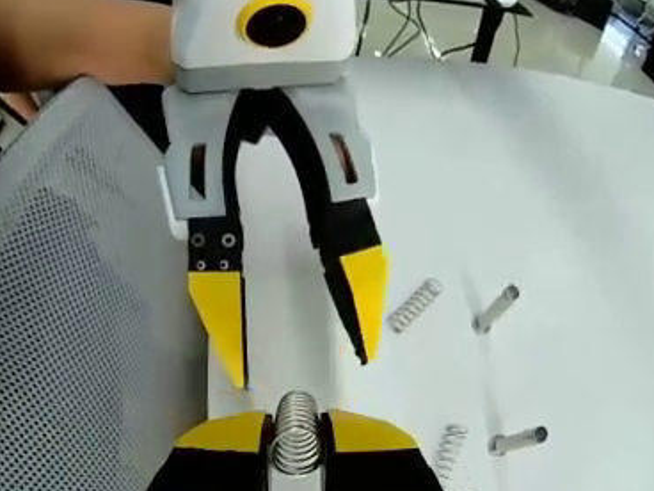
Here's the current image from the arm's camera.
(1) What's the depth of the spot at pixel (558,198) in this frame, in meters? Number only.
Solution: 0.375
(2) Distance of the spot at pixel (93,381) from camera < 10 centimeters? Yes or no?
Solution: no
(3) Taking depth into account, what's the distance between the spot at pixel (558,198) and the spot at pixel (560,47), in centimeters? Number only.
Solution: 348.7
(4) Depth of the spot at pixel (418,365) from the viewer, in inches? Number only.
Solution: 10.3
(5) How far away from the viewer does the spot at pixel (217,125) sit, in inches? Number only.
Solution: 5.9
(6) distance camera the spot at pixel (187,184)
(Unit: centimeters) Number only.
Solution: 14.4
